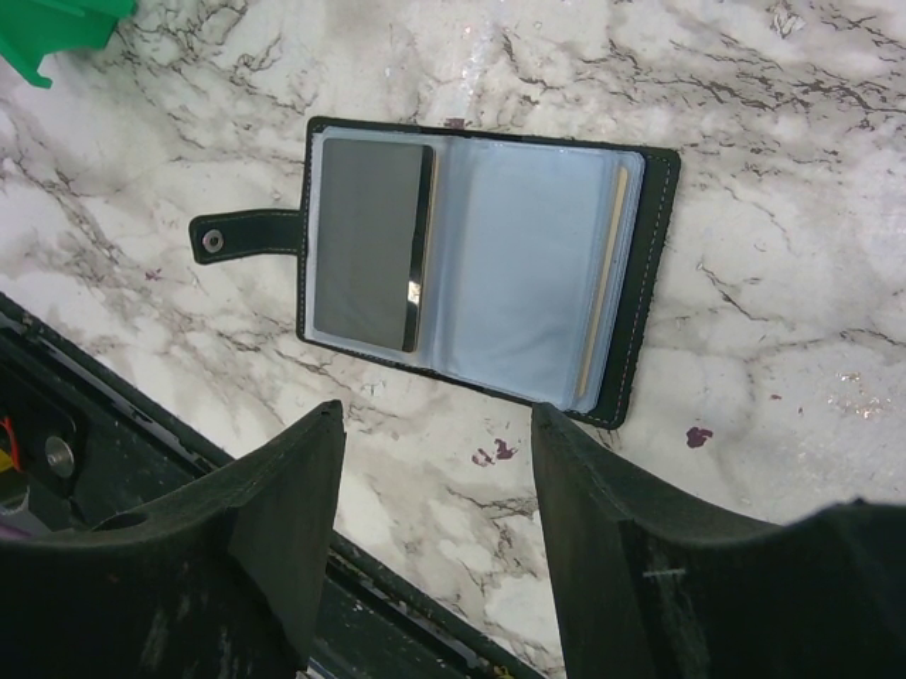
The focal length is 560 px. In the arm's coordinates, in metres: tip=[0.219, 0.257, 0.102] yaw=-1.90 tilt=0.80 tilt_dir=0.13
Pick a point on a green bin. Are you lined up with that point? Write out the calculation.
Green bin: at (36, 27)
Going straight down, the gripper lands at: (524, 363)
Gap right in the picture ≈ -0.239 m
Gap up in the picture ≈ 0.153 m
Picture right, in the arm's axes = (cos(yaw), sin(yaw)) = (cos(-1.90), sin(-1.90)) = (-0.323, -0.946)
Picture up, in the arm's axes = (-sin(yaw), cos(yaw)) = (0.946, -0.323)
Move = gap right × picture right + gap up × picture up = -0.239 × (-0.323, -0.946) + 0.153 × (0.946, -0.323) = (0.222, 0.177) m
Goal = tip + move = (0.219, 0.257) + (0.222, 0.177) = (0.441, 0.434) m
Length of the move = √(0.222² + 0.177²) = 0.284 m
Lined up (within 0.02 m)? 0.284 ≥ 0.02, so no
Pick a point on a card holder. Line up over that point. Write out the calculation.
Card holder: at (479, 260)
Going straight down, the gripper lands at: (524, 363)
Gap right in the picture ≈ -0.019 m
Gap up in the picture ≈ 0.039 m
Picture right, in the arm's axes = (cos(yaw), sin(yaw)) = (cos(-1.90), sin(-1.90)) = (-0.323, -0.946)
Picture up, in the arm's axes = (-sin(yaw), cos(yaw)) = (0.946, -0.323)
Move = gap right × picture right + gap up × picture up = -0.019 × (-0.323, -0.946) + 0.039 × (0.946, -0.323) = (0.043, 0.005) m
Goal = tip + move = (0.219, 0.257) + (0.043, 0.005) = (0.262, 0.262) m
Length of the move = √(0.043² + 0.005²) = 0.043 m
Lined up already (within 0.02 m)? 0.043 ≥ 0.02, so no
